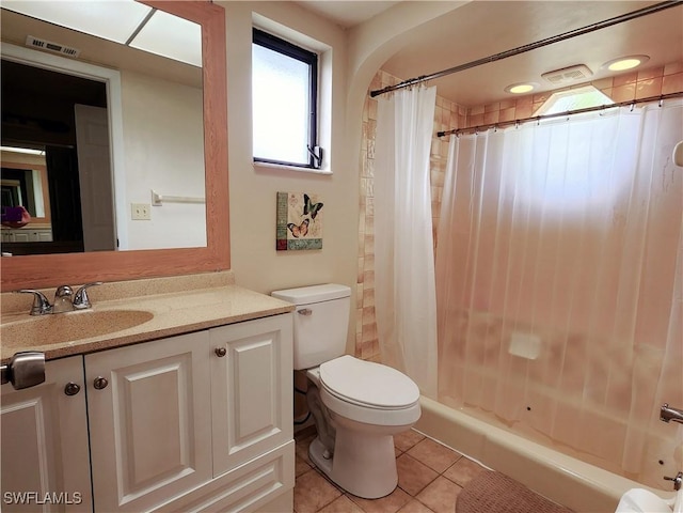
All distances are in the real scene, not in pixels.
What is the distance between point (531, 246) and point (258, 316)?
1.57 m

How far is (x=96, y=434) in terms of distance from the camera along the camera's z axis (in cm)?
97

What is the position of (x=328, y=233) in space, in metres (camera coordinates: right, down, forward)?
(-0.08, -0.13, 2.05)

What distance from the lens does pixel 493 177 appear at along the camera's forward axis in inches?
84.0

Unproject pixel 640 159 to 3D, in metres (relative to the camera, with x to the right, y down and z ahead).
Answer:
(1.38, -0.44, 1.63)

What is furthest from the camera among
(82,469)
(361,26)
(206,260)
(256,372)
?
(361,26)

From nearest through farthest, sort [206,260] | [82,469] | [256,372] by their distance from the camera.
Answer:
[82,469], [256,372], [206,260]

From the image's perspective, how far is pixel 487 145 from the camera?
214cm

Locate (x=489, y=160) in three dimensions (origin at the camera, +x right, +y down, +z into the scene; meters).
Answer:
(0.90, -0.58, 2.14)

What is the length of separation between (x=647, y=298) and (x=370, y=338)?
145 cm

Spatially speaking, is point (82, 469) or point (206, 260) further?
point (206, 260)

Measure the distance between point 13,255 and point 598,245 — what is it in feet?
8.09

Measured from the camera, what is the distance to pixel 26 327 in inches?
43.5

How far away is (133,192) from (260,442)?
3.65ft

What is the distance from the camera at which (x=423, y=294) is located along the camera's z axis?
6.59ft

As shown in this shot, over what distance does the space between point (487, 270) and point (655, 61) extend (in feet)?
4.78

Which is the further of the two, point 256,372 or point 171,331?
point 256,372

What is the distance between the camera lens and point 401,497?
1.59 metres

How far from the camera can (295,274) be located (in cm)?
193

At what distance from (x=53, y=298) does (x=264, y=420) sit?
0.86m

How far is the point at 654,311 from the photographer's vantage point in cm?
162

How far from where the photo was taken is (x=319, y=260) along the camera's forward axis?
2029 millimetres

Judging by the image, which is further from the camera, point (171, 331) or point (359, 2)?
point (359, 2)
